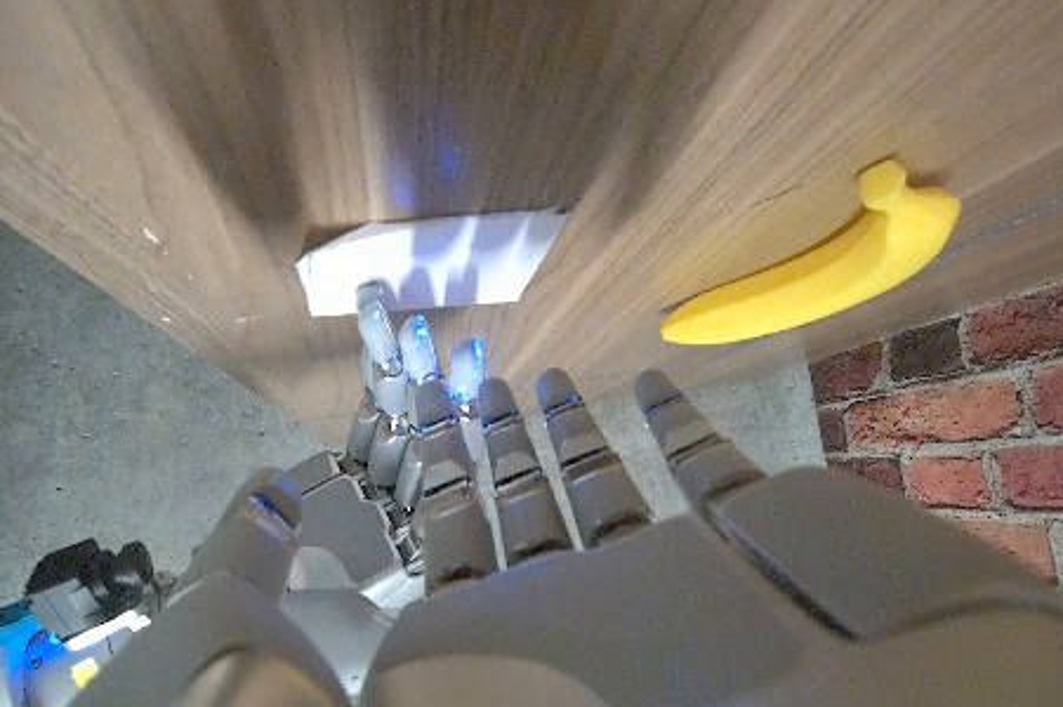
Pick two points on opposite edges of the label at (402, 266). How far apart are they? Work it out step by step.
Real span ≈ 11.2 cm
Edges: (298, 275), (547, 254)
Span in pixels = sqrt((547 - 298)^2 + (275 - 254)^2) = 250 px
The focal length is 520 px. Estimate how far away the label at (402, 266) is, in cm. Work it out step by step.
Depth = focal length * real span / span in pixels = 520 * 11.2 / 250 = 23.3 cm
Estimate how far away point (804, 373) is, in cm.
78.9
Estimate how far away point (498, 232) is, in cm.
21.4
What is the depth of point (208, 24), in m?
0.106
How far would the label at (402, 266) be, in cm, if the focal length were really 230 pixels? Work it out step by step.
Depth = focal length * real span / span in pixels = 230 * 11.2 / 250 = 10.3 cm
